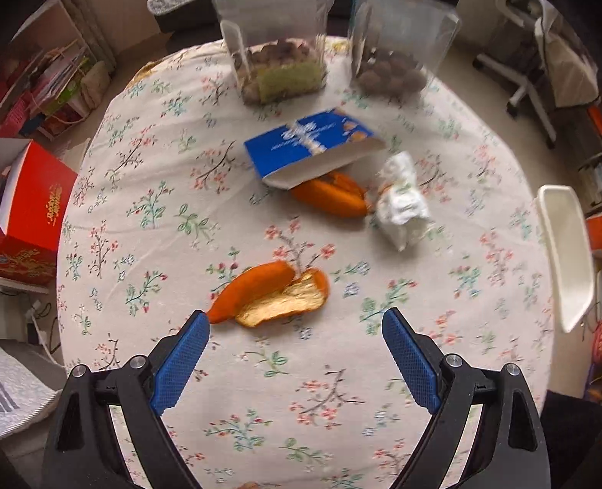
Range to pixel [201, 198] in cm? Roughly 17.9 cm.
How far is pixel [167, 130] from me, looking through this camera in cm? It's roughly 19.7 cm from the lens.
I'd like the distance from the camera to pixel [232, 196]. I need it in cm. Roughly 18.0 cm.
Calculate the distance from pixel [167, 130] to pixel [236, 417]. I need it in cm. Straight line: 27.2 cm.
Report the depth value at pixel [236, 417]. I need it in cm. Somewhere near 14.0 cm.
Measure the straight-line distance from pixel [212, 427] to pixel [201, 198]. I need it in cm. Roughly 18.8 cm.
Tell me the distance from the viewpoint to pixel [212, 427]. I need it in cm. Depth: 13.6 cm.
